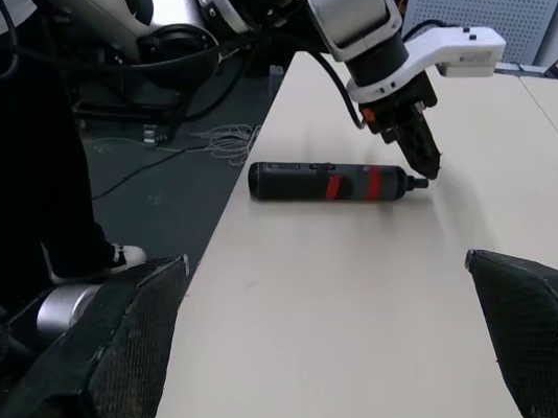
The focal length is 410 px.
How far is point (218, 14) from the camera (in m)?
0.332
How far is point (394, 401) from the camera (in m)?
0.247
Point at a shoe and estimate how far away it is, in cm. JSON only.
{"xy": [126, 257], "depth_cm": 120.8}
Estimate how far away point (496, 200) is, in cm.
42.1
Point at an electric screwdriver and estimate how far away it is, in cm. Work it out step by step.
Pixel: (273, 181)
Opposite edges: (249, 181), (428, 181)
Size in pixels = 428 - 249 = 179 px
Physical size ~ 17.6 cm
Distance from the camera = focal length * physical size / size in pixels = 410 * 17.6 / 179 = 40.3 cm
